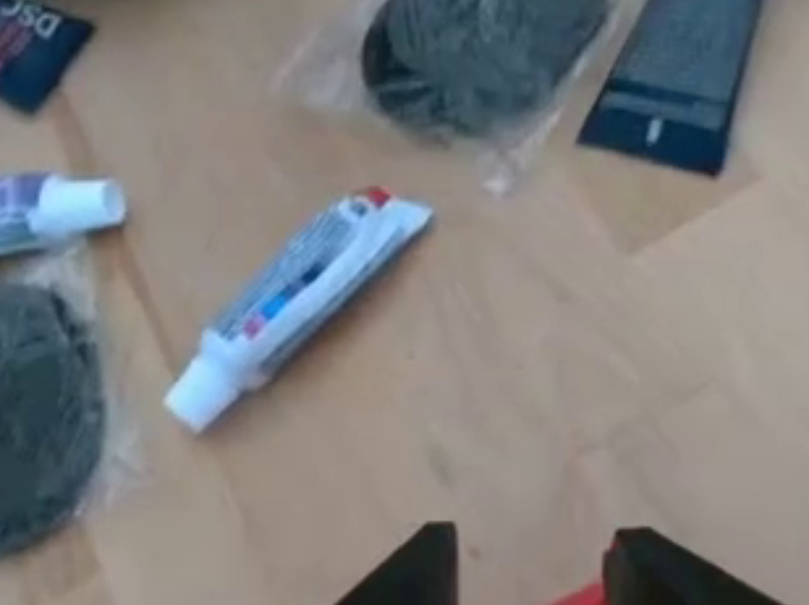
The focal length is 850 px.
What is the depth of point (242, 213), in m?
0.29
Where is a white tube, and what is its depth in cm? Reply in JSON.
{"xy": [365, 231], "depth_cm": 26.4}
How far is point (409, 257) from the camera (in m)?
0.27
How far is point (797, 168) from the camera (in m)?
0.25
